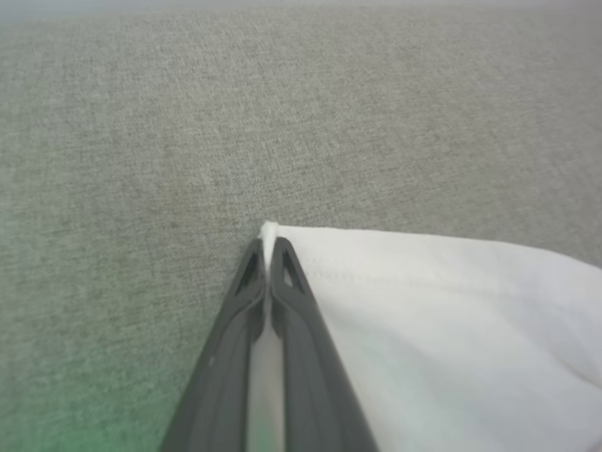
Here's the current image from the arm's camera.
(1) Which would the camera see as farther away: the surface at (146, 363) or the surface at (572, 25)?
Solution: Of the surface at (146, 363) and the surface at (572, 25), the camera is farther from the surface at (572, 25).
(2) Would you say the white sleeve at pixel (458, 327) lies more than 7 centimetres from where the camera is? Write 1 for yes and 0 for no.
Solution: 1
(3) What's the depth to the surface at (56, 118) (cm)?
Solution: Relative to the camera, the surface at (56, 118) sits at a depth of 9.0 centimetres.
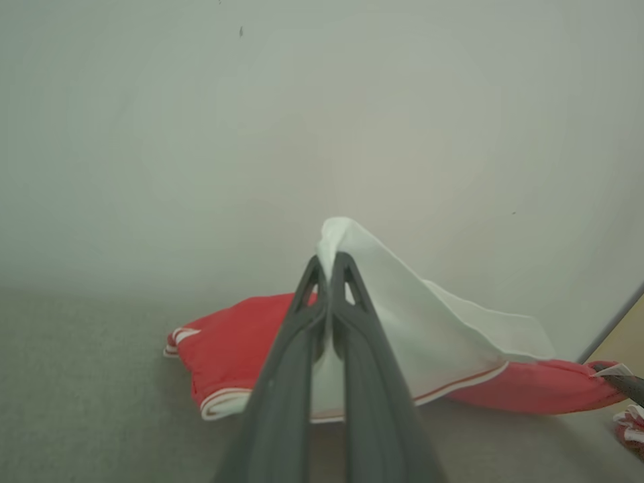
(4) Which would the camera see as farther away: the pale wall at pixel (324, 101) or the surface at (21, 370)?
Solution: Of the pale wall at pixel (324, 101) and the surface at (21, 370), the camera is farther from the pale wall at pixel (324, 101).
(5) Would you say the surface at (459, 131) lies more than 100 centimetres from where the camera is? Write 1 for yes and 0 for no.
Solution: 0
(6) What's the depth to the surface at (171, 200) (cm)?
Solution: Relative to the camera, the surface at (171, 200) sits at a depth of 36.9 centimetres.
